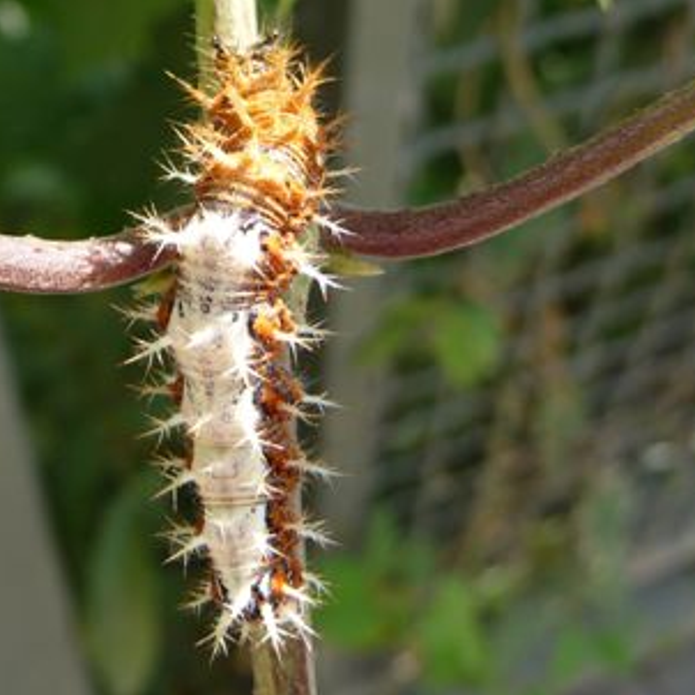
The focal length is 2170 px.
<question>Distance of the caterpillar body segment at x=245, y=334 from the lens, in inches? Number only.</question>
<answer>4.7</answer>
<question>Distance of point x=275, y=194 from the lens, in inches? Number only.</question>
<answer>4.7</answer>
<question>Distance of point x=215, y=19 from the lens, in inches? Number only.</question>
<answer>4.9</answer>
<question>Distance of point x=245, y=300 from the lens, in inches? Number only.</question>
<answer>4.7</answer>
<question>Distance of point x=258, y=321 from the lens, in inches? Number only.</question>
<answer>4.7</answer>
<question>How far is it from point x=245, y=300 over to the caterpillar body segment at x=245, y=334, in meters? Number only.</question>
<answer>0.002</answer>
